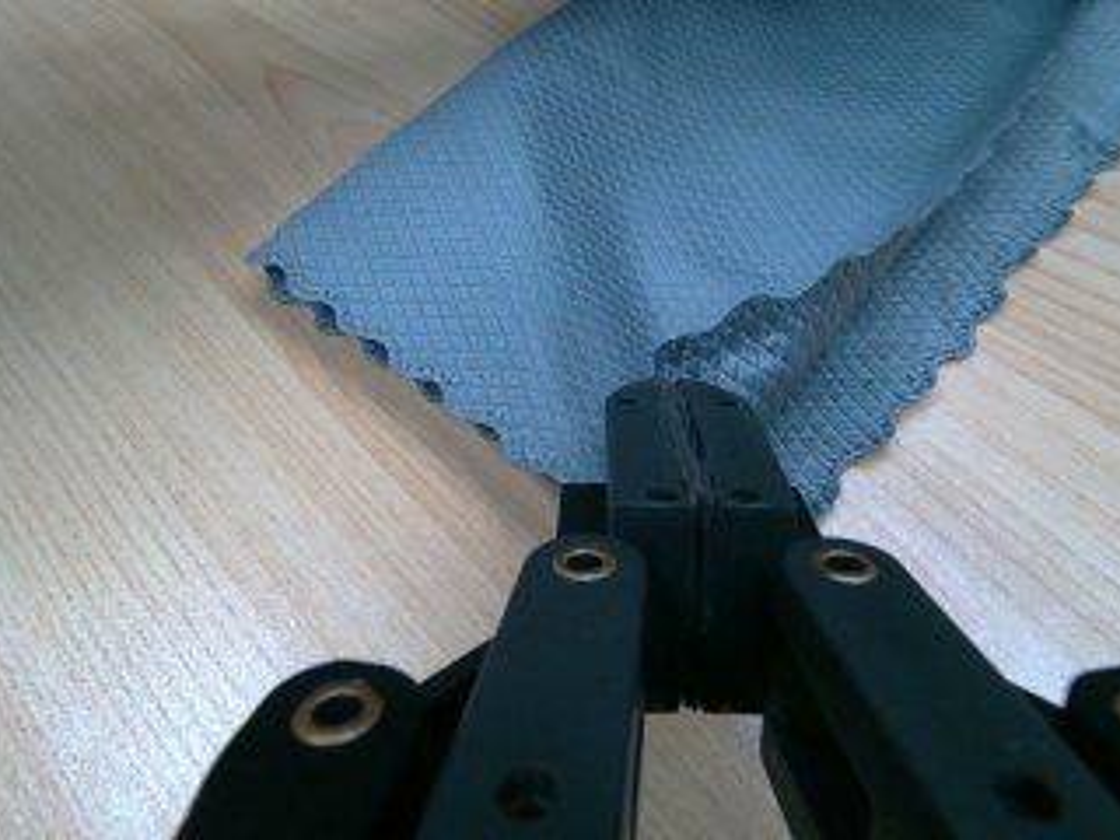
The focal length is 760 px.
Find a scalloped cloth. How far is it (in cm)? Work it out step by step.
Position in the image: (729, 194)
Edges: (257, 253), (1030, 253)
Size in the image = 1030 - 257 = 773 px
True size ≈ 14.8 cm
Distance = focal length × true size / size in the image = 760 × 14.8 / 773 = 14.6 cm
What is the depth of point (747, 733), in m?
0.104
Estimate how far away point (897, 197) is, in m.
0.155
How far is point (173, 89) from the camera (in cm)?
19.0
